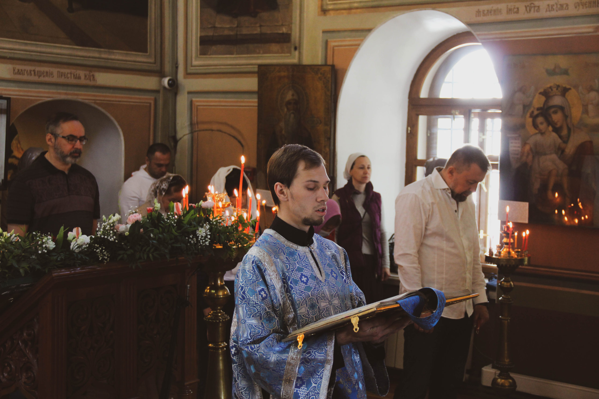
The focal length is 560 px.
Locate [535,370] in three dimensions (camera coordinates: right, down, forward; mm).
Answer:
(1986, 1442, 4754)

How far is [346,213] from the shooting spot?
5.15 metres

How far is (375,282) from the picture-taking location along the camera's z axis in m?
5.26

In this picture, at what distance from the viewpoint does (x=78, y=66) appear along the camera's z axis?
655 cm

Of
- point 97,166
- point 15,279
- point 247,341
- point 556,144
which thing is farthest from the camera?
point 97,166

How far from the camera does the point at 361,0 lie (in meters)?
5.79

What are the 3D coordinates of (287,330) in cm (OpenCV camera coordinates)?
(-4, 43, 187)

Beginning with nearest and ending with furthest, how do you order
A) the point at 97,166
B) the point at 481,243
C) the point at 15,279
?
the point at 15,279, the point at 481,243, the point at 97,166

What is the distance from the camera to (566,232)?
4.65m

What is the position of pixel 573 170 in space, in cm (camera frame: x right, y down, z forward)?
(221, -23, 455)

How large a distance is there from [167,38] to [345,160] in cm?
287

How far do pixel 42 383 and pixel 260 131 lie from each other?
3.99 m

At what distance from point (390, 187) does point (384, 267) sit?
1.40 meters

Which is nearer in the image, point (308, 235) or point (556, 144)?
point (308, 235)

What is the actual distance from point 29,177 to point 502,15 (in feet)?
13.1

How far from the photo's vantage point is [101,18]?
6754 millimetres

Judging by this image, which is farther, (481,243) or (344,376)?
(481,243)

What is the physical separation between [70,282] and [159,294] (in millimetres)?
607

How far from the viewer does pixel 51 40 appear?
6.37m

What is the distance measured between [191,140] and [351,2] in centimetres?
265

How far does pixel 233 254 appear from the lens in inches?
130

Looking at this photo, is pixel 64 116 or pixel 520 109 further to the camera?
pixel 520 109

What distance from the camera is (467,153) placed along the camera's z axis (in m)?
3.34
